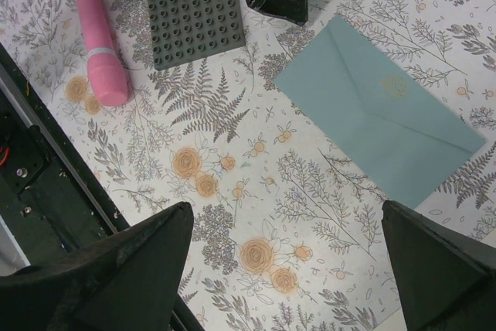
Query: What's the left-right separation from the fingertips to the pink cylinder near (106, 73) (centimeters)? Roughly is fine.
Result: left by 23 centimeters
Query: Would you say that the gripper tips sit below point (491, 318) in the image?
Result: no
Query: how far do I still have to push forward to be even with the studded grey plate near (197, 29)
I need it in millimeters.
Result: 333 millimeters
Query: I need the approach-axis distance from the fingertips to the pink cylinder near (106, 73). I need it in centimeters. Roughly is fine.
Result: 28 centimeters
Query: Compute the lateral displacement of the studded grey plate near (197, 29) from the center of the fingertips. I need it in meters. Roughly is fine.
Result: left by 0.12 meters
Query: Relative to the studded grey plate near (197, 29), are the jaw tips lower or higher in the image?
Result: lower
